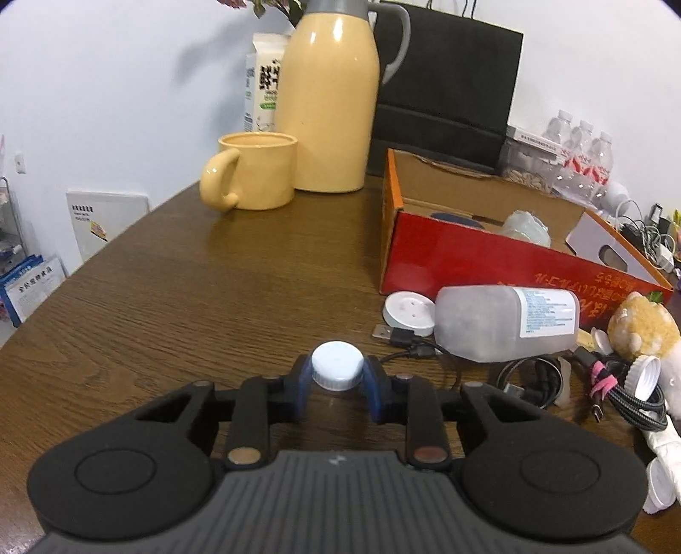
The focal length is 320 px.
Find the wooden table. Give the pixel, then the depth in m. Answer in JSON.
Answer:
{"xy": [213, 289], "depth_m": 0.228}

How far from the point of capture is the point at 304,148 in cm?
37.8

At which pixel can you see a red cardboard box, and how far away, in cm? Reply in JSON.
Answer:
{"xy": [489, 252], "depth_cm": 20.6}

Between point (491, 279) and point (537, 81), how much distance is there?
1.857 feet

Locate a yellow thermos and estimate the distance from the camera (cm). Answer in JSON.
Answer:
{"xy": [329, 98], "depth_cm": 34.4}

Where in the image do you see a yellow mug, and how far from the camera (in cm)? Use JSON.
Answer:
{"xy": [252, 171], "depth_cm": 32.0}

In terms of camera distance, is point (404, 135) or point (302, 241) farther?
point (404, 135)

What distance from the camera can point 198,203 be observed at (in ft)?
1.156

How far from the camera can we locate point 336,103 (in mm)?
350

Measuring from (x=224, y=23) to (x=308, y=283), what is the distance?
2.143 feet

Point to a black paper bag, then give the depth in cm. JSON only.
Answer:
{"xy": [447, 94], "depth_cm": 44.0}

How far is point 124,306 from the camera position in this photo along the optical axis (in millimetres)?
197

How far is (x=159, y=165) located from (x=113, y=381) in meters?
0.738

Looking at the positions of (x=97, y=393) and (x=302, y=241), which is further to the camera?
(x=302, y=241)

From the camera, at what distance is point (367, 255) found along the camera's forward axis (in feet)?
0.956

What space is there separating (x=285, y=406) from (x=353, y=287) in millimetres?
161

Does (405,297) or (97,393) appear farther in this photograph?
(405,297)

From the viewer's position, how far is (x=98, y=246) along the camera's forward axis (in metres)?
0.862

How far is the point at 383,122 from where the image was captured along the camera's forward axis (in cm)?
48.5

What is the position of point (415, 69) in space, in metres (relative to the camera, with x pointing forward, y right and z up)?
(0.429, 0.127, 0.356)

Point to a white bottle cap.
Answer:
(337,372)

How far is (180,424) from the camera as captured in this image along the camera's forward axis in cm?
6.7

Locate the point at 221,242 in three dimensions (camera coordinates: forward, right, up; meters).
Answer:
(0.284, -0.111, 0.039)
